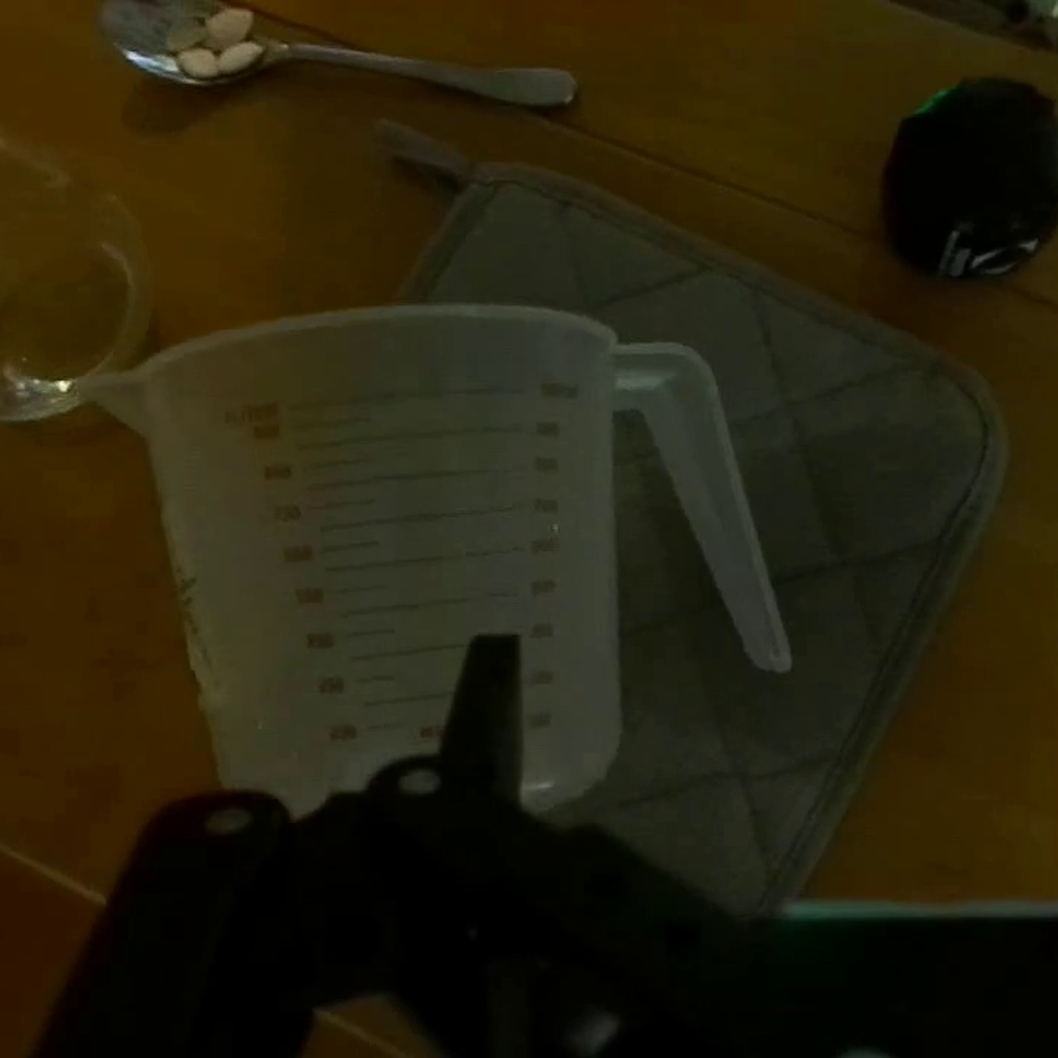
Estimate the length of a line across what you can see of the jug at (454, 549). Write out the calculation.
Actual span: about 15.9 cm
Opposite edges: (185, 625), (737, 471)
Apparent span = sqrt((737 - 185)^2 + (625 - 471)^2) = 573 px
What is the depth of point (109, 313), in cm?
38.8
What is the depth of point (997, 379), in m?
0.352
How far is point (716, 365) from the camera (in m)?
0.358
